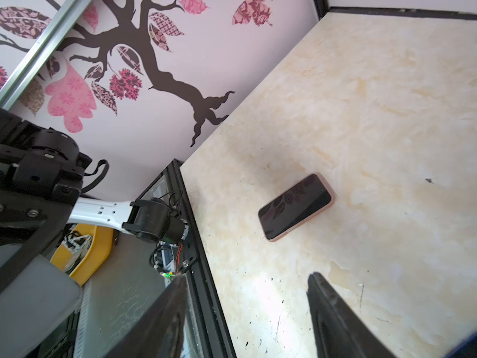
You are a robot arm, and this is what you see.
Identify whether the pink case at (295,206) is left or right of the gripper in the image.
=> right
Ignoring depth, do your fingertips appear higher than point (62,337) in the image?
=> yes
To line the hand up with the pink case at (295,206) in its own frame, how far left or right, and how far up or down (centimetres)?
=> right by 10.0; down by 15.0
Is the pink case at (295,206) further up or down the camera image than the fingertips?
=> up
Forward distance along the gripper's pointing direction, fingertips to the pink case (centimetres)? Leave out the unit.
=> 25.9
